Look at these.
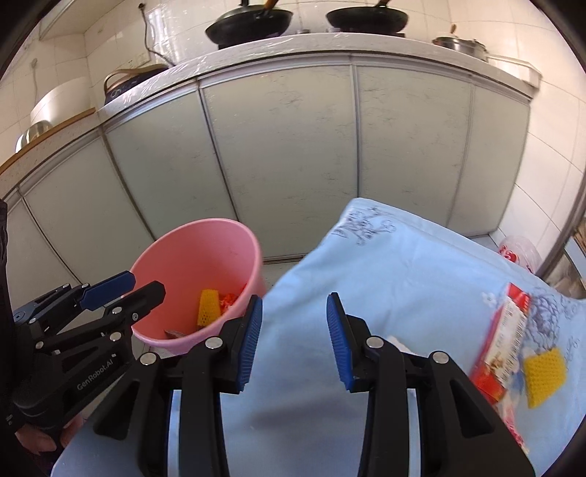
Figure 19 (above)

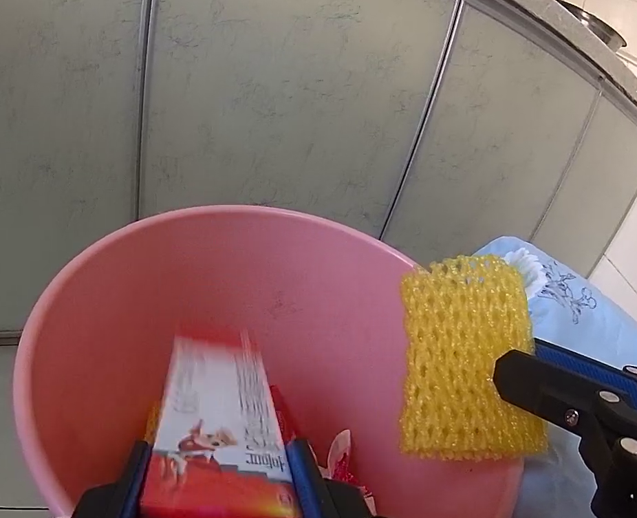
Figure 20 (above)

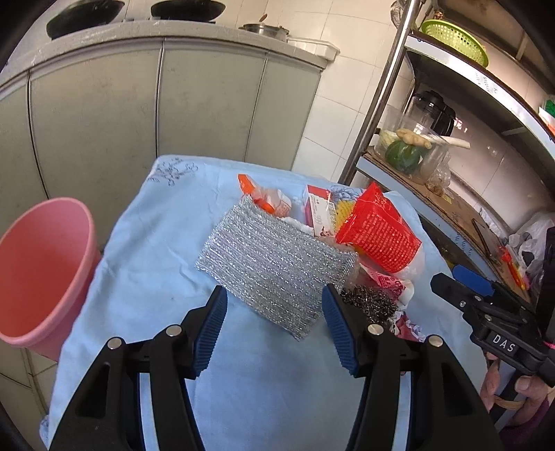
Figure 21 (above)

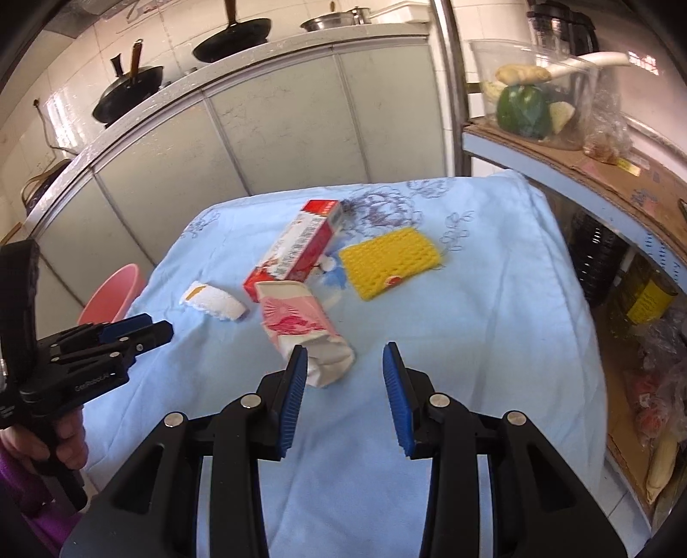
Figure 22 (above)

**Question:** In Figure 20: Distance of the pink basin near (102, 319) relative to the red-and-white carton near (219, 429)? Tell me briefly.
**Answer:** 4.5 inches or so.

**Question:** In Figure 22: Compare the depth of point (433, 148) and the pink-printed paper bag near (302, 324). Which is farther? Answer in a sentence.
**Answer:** I think point (433, 148).

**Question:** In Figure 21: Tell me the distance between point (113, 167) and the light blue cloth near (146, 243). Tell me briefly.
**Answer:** About 19.5 inches.

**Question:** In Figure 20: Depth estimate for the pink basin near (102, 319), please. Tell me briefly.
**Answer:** About 7.4 inches from the camera.

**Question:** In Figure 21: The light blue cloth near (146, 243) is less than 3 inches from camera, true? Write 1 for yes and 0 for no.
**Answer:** 0

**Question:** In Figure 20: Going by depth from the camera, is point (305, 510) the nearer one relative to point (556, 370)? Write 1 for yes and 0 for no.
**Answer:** 1

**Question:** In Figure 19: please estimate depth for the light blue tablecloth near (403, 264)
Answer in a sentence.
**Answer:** It's roughly 9.6 inches from the lens.

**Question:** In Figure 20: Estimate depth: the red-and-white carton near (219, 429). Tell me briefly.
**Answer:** Depth: 4.2 inches.

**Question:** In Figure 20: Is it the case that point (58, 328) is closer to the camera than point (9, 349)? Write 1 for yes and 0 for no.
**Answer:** 1

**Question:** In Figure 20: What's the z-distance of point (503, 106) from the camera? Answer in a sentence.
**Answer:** It's about 24.9 inches away.

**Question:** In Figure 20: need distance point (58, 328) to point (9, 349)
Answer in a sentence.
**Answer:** That's roughly 25.1 inches.

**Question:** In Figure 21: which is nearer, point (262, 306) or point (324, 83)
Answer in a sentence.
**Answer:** The nearer one is point (262, 306).

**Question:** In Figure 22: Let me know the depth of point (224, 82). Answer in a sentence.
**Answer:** Point (224, 82) sits about 19.5 inches away.

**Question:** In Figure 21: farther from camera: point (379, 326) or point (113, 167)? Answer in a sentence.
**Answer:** That's point (113, 167).

